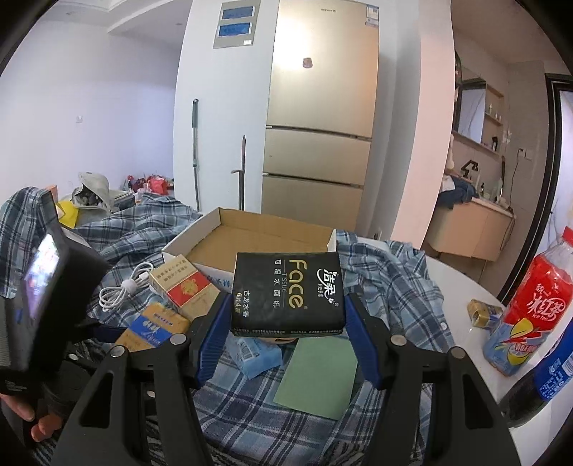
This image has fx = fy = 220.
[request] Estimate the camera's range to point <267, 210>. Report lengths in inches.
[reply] Roughly 46.6 inches
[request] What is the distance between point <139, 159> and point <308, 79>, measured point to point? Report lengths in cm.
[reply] Roughly 277.5 centimetres
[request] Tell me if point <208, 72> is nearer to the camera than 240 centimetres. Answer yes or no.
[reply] Yes
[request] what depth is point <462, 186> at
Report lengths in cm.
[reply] Roughly 96.8 centimetres
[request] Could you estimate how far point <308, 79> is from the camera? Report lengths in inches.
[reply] Roughly 33.2 inches
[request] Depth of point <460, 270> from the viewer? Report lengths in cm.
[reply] Roughly 166.2 centimetres
